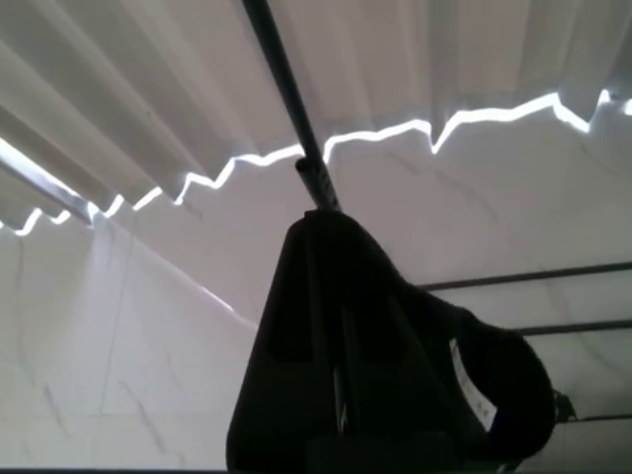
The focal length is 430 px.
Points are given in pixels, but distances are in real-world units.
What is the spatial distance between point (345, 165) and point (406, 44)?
1.401 ft

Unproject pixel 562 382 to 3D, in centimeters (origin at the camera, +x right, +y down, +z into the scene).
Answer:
(57.4, 34.0, 103.3)

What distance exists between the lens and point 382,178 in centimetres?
139.7

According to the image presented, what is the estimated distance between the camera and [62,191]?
1.493 meters

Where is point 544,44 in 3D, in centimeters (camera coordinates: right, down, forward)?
(60.8, -51.6, 118.3)

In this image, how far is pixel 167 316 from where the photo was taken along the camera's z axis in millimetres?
1361

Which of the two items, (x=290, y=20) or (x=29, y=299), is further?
(x=29, y=299)

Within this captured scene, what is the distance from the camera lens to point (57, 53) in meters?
1.033

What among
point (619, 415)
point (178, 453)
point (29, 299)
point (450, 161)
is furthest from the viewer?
point (29, 299)

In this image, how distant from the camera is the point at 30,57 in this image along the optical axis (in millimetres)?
1004

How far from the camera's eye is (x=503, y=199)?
126.9 cm

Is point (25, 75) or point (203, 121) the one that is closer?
point (25, 75)

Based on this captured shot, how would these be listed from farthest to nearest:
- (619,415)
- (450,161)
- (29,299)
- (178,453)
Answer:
(29,299) → (450,161) → (178,453) → (619,415)

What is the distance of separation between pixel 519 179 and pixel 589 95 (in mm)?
302

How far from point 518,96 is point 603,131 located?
0.251 m

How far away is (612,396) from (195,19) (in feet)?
4.333

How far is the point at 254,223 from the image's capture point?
4.713 feet

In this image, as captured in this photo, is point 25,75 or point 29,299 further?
point 29,299

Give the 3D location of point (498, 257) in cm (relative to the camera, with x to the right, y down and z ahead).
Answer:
(49.5, 5.6, 120.1)

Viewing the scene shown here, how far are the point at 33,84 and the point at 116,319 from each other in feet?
2.505

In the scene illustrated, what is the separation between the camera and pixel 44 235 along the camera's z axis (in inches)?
64.82

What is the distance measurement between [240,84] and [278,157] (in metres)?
0.334

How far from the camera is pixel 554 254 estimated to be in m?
1.169
